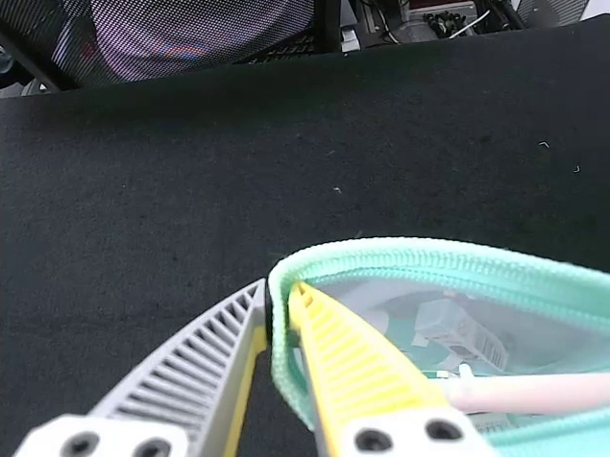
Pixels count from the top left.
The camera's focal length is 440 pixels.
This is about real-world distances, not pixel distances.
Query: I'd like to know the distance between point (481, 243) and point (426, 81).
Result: approx. 13.7 cm
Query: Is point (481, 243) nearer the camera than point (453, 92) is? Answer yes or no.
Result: yes
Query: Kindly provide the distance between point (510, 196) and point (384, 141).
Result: approx. 9.5 cm
